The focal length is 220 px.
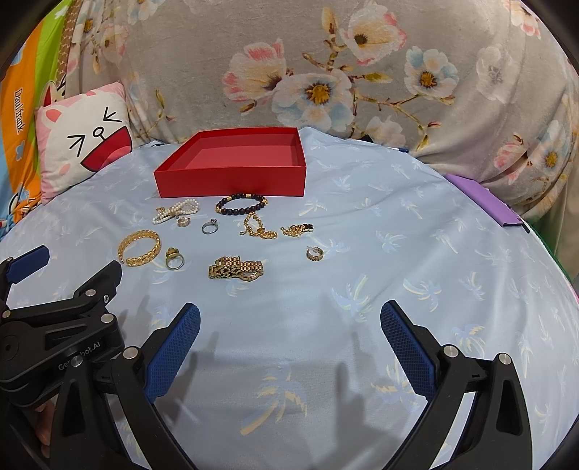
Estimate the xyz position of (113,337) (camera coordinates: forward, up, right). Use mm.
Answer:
(75, -45, -85)

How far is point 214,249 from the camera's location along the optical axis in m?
0.233

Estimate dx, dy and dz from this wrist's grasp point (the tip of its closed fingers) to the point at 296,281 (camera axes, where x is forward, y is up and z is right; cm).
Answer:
(7.4, 0.1, 0.4)

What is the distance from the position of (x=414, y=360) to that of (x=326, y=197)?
29.9 centimetres

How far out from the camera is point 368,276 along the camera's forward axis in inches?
8.32

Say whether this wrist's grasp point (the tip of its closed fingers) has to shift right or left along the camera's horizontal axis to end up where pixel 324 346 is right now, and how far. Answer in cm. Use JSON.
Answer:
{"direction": "right", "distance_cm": 2.4}

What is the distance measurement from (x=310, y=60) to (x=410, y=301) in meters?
0.570

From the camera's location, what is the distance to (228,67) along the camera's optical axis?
444mm

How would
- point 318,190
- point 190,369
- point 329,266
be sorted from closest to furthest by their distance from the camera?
point 190,369 → point 329,266 → point 318,190

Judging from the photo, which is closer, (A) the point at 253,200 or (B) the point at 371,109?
(A) the point at 253,200

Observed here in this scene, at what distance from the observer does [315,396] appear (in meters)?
0.121

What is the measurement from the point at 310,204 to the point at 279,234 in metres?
0.088

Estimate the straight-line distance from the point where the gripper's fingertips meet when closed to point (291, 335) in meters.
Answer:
0.044

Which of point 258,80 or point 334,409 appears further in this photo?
point 258,80

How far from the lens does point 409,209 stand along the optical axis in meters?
0.336

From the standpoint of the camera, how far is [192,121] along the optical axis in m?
0.568

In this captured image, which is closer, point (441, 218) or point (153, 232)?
point (153, 232)

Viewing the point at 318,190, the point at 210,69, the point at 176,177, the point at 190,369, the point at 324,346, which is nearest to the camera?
the point at 190,369

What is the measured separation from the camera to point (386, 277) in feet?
0.691

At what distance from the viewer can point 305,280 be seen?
0.205 meters

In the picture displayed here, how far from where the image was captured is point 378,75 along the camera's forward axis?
0.426m

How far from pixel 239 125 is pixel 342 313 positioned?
60.9 centimetres

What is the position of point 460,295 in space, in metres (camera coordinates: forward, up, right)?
(0.188, -0.057, 0.185)

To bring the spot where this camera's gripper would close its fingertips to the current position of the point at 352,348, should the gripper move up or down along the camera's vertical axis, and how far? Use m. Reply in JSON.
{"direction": "down", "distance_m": 0.042}

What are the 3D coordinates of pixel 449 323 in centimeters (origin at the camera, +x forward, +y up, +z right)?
(16.2, -7.5, 14.8)

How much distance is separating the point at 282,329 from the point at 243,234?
13.0 cm

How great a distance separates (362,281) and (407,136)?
55.0 centimetres
